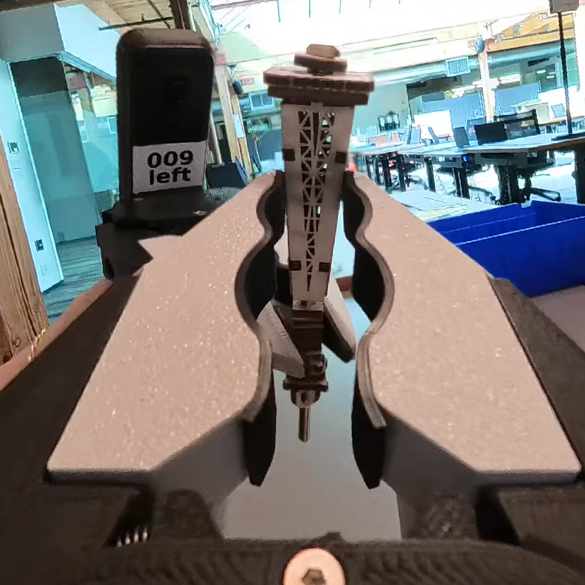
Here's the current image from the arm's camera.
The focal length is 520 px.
<question>What margin of depth does the point at (480,163) have over the point at (210,58)?</question>
<answer>4.00 m</answer>
<question>Quick one: the point at (487,162) or the point at (246,361), which is farther out from the camera?</question>
<answer>The point at (487,162)</answer>
<question>Give the depth of the point at (93,388) relative to the camera.</question>
<answer>0.08 m</answer>
<question>What is the distance between the camera and the point at (373,362)?</question>
<answer>0.08 m</answer>
<question>At what distance from the camera does the point at (322,420) appear?</question>
<answer>0.54 m</answer>
<question>Using depth, how far is the point at (487,162) from the point at (373,362)?</question>
<answer>4.44 m</answer>
<question>What is the true 3D distance from the point at (210,58) to the point at (322,420)?</question>
<answer>0.39 m</answer>
